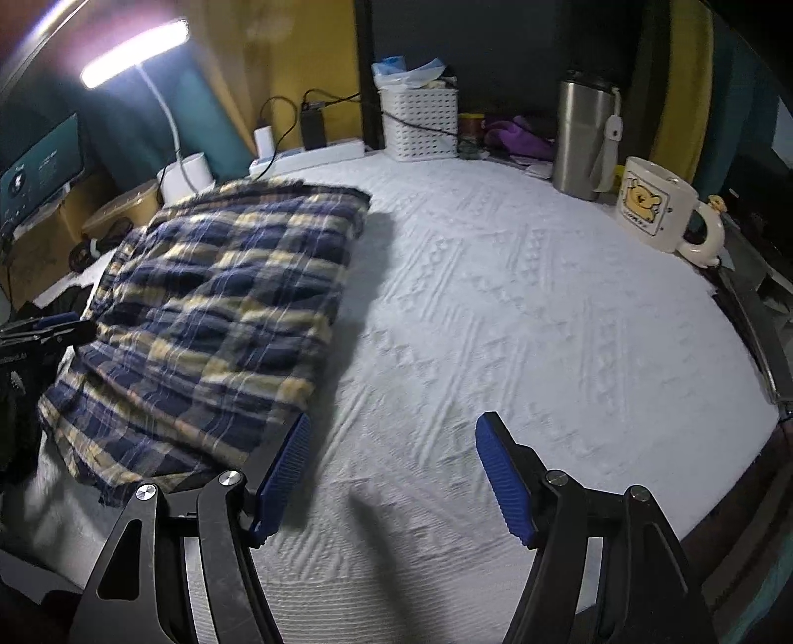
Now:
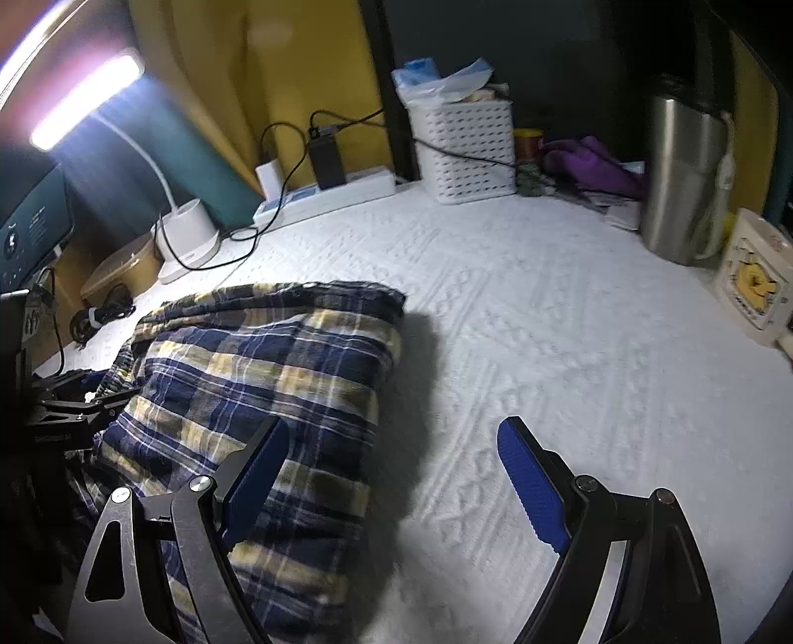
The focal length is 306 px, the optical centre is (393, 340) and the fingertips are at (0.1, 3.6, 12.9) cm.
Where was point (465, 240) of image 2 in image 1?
[415, 179]
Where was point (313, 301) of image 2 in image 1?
[310, 191]
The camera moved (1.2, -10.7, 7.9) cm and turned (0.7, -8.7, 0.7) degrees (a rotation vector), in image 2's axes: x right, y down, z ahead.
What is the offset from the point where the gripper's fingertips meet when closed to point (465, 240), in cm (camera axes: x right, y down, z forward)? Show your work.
Same point in image 1: (415, 179)
Lens distortion: too large to triangulate
Estimated depth ≈ 26.0 cm
Right of the camera ≈ 6.5 cm
Down from the camera ≈ -9.0 cm
Offset = (right, down, depth) - fingertips = (6.5, -9.0, 26.0) - (0.1, 3.6, 12.9) = (6.4, -12.6, 13.1) cm
If I closed now, would that point be between the fingertips? no
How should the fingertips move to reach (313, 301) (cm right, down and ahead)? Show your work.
Same point in image 1: (310, 191)
Lens distortion: too large to triangulate
Estimated depth ≈ 17.4 cm
Right of the camera = (x - centre x) · depth / focal length = (313 - 393) · 17.4 / 306 = -4.5 cm
Down from the camera = (y - centre y) · depth / focal length = (301 - 340) · 17.4 / 306 = -2.2 cm
Offset = (right, down, depth) - fingertips = (-4.5, -2.2, 17.4) - (0.1, 3.6, 12.9) = (-4.6, -5.8, 4.5) cm
If I closed now, would that point be between the fingertips? no
